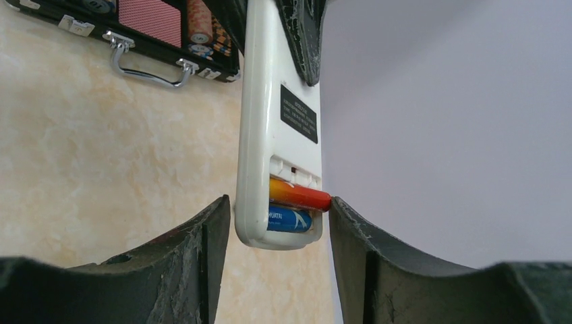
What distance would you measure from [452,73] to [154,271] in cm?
67.0

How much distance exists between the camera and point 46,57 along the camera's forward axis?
31.5 centimetres

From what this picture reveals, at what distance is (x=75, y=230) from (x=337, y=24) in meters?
0.728

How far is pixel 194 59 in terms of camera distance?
0.428 meters

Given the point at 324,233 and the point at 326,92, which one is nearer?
the point at 324,233

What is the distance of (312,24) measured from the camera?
5.68 inches

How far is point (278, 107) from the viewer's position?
0.402ft

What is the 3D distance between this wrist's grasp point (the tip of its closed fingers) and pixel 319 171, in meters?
0.027

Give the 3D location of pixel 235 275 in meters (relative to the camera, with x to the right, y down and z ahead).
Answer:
(-0.082, 0.179, 0.470)

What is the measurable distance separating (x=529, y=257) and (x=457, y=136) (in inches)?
9.47

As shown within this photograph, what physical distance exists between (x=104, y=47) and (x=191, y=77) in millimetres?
127

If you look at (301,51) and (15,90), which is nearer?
(301,51)

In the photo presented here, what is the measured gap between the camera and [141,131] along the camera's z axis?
0.386 meters

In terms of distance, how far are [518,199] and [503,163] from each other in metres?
0.066

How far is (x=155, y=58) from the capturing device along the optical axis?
1.343 ft

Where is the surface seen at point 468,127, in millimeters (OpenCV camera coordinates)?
(353, -70, 561)

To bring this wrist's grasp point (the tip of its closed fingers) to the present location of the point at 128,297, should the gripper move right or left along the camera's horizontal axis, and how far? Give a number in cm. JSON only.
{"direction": "left", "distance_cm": 2.4}

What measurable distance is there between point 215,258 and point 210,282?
0.010 m

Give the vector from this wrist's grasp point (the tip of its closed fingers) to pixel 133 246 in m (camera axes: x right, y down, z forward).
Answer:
(-0.182, 0.080, 0.205)

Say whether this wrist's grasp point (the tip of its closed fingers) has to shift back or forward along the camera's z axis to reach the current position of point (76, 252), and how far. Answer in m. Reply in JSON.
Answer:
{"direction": "forward", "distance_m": 0.158}

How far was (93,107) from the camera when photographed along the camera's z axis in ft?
1.127

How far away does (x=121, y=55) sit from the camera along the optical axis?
0.377 m

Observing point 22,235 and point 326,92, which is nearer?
point 22,235

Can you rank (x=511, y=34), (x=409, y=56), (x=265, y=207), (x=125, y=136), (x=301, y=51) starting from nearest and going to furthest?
(x=265, y=207)
(x=301, y=51)
(x=125, y=136)
(x=511, y=34)
(x=409, y=56)

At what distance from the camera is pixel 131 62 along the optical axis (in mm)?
388

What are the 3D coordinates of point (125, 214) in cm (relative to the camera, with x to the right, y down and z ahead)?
(-19.5, 6.1, 35.3)

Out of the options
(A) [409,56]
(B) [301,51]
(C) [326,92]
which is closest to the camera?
(B) [301,51]
